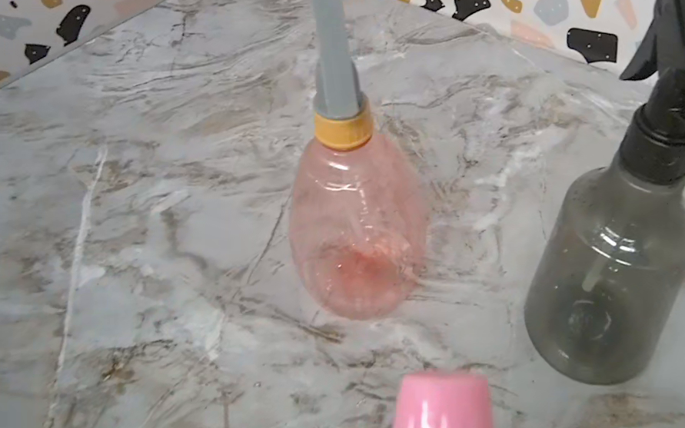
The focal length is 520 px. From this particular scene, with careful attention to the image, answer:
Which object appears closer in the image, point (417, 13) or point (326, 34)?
point (326, 34)

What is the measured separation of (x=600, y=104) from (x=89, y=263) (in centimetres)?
44.2

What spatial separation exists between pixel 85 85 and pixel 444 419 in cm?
56.8

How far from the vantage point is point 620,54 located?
50.2 centimetres

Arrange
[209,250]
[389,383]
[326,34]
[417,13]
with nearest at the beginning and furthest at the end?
[326,34] < [389,383] < [209,250] < [417,13]

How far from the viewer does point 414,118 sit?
18.55 inches

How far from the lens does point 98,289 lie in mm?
393

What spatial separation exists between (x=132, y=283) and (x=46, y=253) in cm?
7.5

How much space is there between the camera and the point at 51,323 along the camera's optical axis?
38.0 centimetres

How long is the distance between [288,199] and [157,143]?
139 millimetres

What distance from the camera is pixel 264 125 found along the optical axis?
0.488m

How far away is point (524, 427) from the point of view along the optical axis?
0.936 ft

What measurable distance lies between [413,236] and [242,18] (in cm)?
39.4

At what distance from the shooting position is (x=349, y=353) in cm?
33.3

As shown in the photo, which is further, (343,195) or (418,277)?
(418,277)

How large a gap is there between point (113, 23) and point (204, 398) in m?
0.546

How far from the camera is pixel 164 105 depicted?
523 millimetres

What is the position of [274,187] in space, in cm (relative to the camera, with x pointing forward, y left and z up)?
(43.6, 5.0, 2.0)

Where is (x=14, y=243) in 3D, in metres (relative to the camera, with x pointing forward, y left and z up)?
(0.431, 0.231, -0.019)

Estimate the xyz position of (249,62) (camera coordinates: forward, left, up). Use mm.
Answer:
(557, 89, 145)

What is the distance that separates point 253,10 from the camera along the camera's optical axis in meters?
0.626

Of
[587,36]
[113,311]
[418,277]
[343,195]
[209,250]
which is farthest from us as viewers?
[587,36]

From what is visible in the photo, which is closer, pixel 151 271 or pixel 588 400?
pixel 588 400
